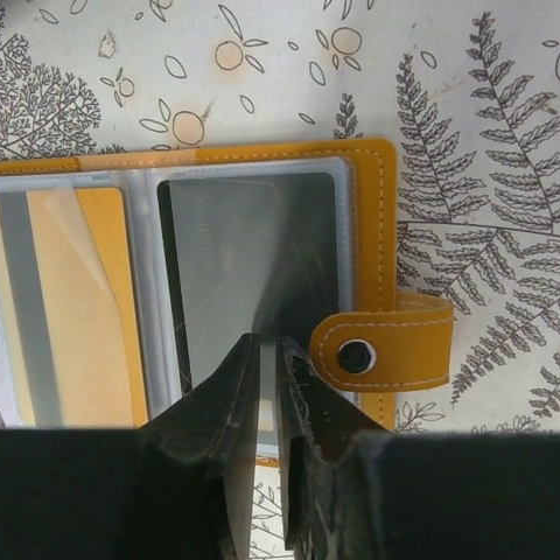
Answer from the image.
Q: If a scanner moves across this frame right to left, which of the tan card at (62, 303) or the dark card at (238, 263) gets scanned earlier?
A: the dark card
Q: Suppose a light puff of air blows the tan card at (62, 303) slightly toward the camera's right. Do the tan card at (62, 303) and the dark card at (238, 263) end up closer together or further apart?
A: closer together
